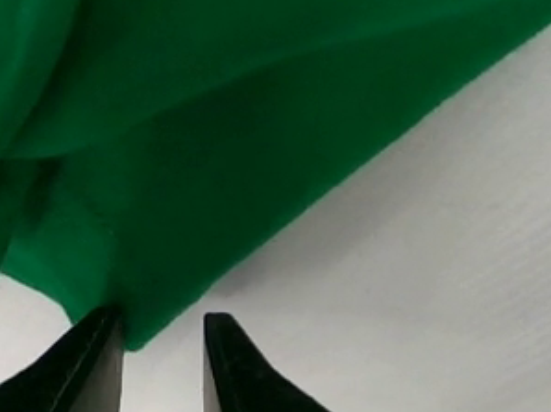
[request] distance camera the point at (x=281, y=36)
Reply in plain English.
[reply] The point at (x=281, y=36) is at a depth of 4.5 inches.
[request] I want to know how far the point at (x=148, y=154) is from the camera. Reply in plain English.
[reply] From the viewpoint of this photo, the point at (x=148, y=154) is 5.2 inches away.
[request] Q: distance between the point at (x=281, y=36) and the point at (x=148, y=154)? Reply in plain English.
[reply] As the crow flies, the point at (x=281, y=36) to the point at (x=148, y=154) is 1.3 inches.
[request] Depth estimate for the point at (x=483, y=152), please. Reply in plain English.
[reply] Measured from the camera, the point at (x=483, y=152) is 5.2 inches away.
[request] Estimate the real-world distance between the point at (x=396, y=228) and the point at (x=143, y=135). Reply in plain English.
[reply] The direct distance between the point at (x=396, y=228) and the point at (x=143, y=135) works out to 2.0 inches.
